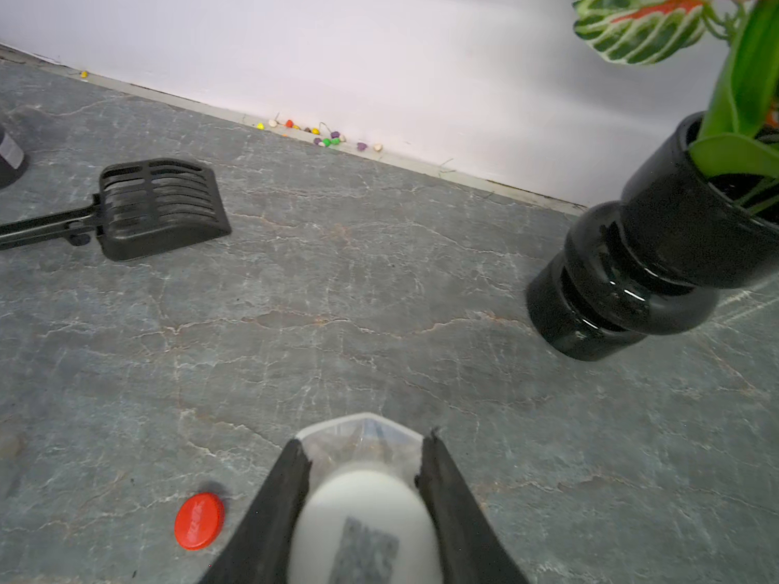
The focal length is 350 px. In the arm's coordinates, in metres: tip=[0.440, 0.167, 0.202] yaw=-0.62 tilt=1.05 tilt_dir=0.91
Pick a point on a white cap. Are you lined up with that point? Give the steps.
White cap: at (363, 506)
Going straight down, the gripper lands at: (342, 494)
Gap right in the image: about -0.002 m
Gap up in the image: about -0.009 m
Image right, in the arm's axes = (cos(yaw), sin(yaw)) = (cos(-0.62), sin(-0.62)) = (0.814, -0.581)
Image up, in the arm's axes = (-sin(yaw), cos(yaw)) = (0.581, 0.814)
Move = gap right * image right + gap up * image up = -0.002 * (0.814, -0.581) + (-0.009) * (0.581, 0.814) = (-0.007, -0.006) m
New position = tip + move = (0.440, 0.167) + (-0.007, -0.006) = (0.433, 0.161) m
Length of the move = sqrt((-0.007)^2 + (-0.006)^2) = 0.009 m
Lined up (within 0.02 m)? 0.009 < 0.02, so yes
